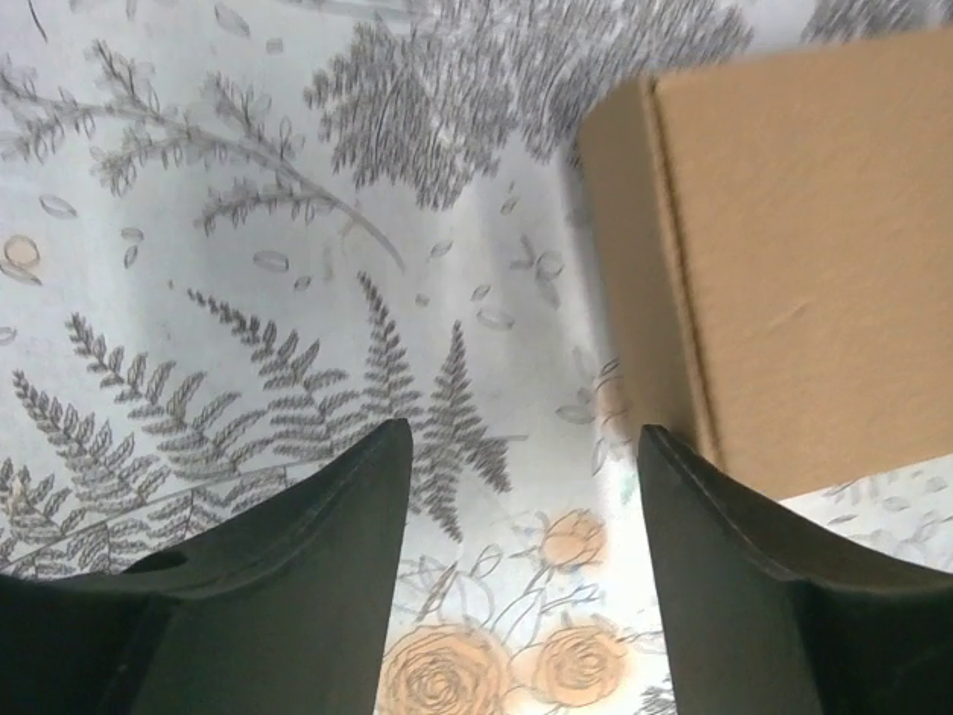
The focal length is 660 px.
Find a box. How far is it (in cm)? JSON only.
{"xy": [886, 206], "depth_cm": 13.8}
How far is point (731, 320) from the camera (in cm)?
13.5
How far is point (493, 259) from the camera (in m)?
0.178
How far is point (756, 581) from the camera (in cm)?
7.4
